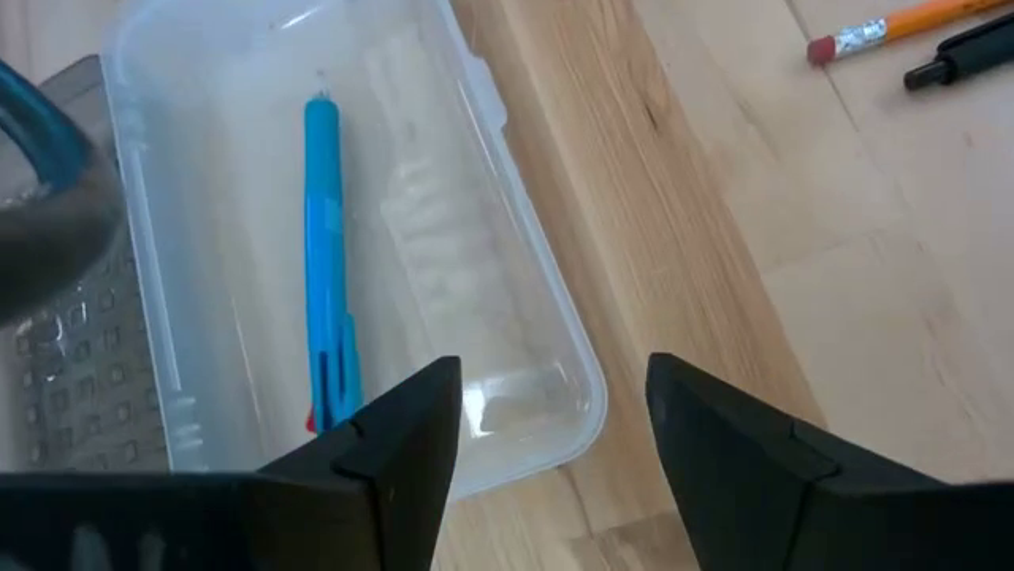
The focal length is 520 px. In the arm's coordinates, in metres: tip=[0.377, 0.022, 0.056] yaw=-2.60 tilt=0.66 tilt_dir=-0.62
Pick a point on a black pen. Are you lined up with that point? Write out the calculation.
Black pen: at (976, 49)
Going straight down, the gripper lands at: (597, 394)
Error right in the image ≈ 0.115 m
Error up in the image ≈ 0.096 m
Image right, in the arm's axes = (cos(yaw), sin(yaw)) = (cos(-2.60), sin(-2.60)) = (-0.857, -0.516)
Image up, in the arm's axes = (-sin(yaw), cos(yaw)) = (0.516, -0.857)
Move = error right * image right + error up * image up = 0.115 * (-0.857, -0.516) + 0.096 * (0.516, -0.857) = (-0.049, -0.142) m
Goal = tip + move = (0.377, 0.022) + (-0.049, -0.142) = (0.328, -0.120) m
Length of the move = sqrt((-0.049)^2 + (-0.142)^2) = 0.150 m
Lined up (within 0.02 m)? 0.150 >= 0.02, so no
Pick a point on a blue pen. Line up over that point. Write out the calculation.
Blue pen: at (336, 383)
Going straight down, the gripper lands at: (597, 394)
Error right in the image ≈ -0.085 m
Error up in the image ≈ 0.004 m
Image right, in the arm's axes = (cos(yaw), sin(yaw)) = (cos(-2.60), sin(-2.60)) = (-0.857, -0.516)
Image up, in the arm's axes = (-sin(yaw), cos(yaw)) = (0.516, -0.857)
Move = error right * image right + error up * image up = -0.085 * (-0.857, -0.516) + 0.004 * (0.516, -0.857) = (0.075, 0.040) m
Goal = tip + move = (0.377, 0.022) + (0.075, 0.040) = (0.452, 0.062) m
Length of the move = sqrt(0.075^2 + 0.040^2) = 0.085 m
Lined up before the move (within 0.02 m)? 0.085 >= 0.02, so no
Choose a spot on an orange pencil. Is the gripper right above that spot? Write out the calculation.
Orange pencil: at (884, 32)
Going straight down, the gripper lands at: (597, 394)
Error right in the image ≈ 0.094 m
Error up in the image ≈ 0.108 m
Image right, in the arm's axes = (cos(yaw), sin(yaw)) = (cos(-2.60), sin(-2.60)) = (-0.857, -0.516)
Image up, in the arm's axes = (-sin(yaw), cos(yaw)) = (0.516, -0.857)
Move = error right * image right + error up * image up = 0.094 * (-0.857, -0.516) + 0.108 * (0.516, -0.857) = (-0.025, -0.141) m
Goal = tip + move = (0.377, 0.022) + (-0.025, -0.141) = (0.352, -0.119) m
Length of the move = sqrt((-0.025)^2 + (-0.141)^2) = 0.143 m
Lined up (within 0.02 m)? 0.143 >= 0.02, so no
